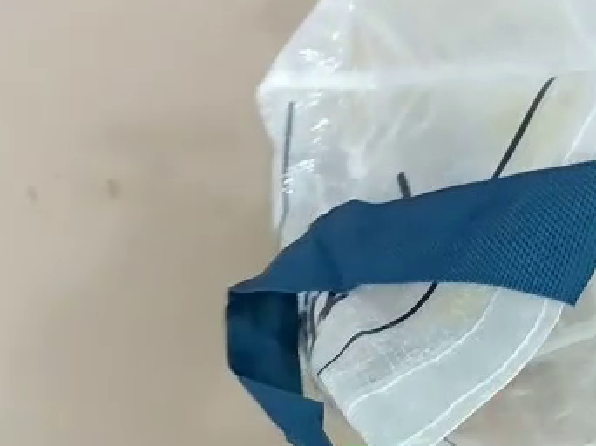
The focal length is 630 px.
I'd like the distance from the camera to point [39, 192].
a: 0.409 m
b: 0.654 m
a
What's the straight distance from point [114, 77] over to point [39, 192]?
a: 0.167 m
b: 0.306 m
c: 0.091 m
c
Quick check: how far is point [122, 180] from point [53, 194]?
a: 0.051 m
b: 0.024 m
c: 0.011 m
d: 0.107 m
a
Give the depth of point [232, 408] relative to the camera.
a: 0.633 m
b: 0.420 m
b
Say how far point [32, 84] is from point [16, 93]. [m]
0.013 m
How far is point [16, 93] from where the picture was taken?
a: 0.254 m
b: 0.642 m
c: 0.404 m
c
